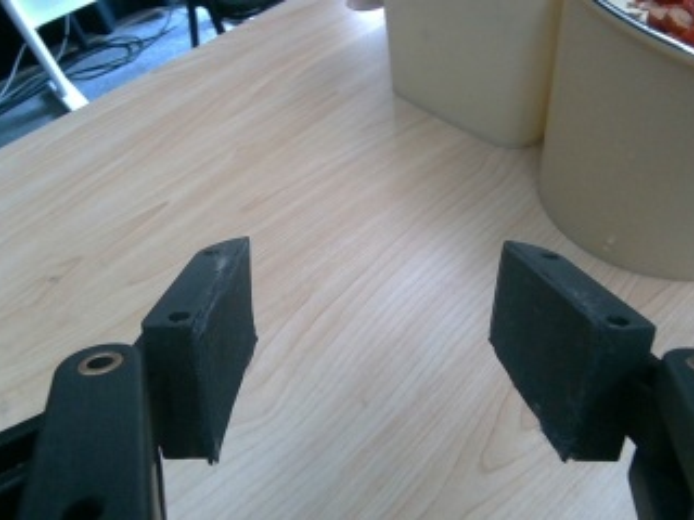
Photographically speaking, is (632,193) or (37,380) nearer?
(632,193)

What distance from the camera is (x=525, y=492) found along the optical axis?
8.16 inches

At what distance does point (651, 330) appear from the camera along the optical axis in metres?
0.072

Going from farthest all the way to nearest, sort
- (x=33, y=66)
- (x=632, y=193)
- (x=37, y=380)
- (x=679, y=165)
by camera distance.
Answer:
(x=33, y=66)
(x=37, y=380)
(x=632, y=193)
(x=679, y=165)

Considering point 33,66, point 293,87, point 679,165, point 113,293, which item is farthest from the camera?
point 33,66

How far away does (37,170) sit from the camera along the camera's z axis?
0.398 metres

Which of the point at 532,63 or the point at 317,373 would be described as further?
the point at 532,63

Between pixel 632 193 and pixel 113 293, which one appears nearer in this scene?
pixel 632 193

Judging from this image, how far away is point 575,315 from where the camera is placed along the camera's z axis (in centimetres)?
7.8

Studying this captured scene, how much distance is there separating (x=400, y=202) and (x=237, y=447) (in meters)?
0.184

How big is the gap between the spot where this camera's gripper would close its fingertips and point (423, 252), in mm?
185

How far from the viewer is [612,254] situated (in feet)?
0.875

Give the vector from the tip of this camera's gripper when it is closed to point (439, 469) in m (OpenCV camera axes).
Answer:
(0.036, 0.089, 0.103)

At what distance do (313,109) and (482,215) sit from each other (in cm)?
17.9

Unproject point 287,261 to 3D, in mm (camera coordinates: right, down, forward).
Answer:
(-39, 1, 303)

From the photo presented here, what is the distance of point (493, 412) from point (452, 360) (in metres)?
0.033

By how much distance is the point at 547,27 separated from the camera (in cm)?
26.8

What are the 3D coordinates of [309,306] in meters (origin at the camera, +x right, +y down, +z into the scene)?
(-0.023, 0.028, 0.280)

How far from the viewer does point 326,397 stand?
0.799ft

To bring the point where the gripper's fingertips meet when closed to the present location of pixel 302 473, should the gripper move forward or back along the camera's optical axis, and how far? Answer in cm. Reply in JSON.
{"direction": "forward", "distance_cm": 10.8}

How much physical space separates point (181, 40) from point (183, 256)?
1.819m

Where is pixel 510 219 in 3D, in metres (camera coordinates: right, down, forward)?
(0.103, -0.025, 0.301)

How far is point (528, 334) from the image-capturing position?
92 millimetres

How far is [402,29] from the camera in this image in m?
0.343

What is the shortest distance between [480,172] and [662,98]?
0.137 meters

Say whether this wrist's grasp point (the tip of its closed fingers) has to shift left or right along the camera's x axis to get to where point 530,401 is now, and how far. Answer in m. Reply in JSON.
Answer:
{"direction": "right", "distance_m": 0.030}

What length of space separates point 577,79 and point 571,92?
1.0 centimetres
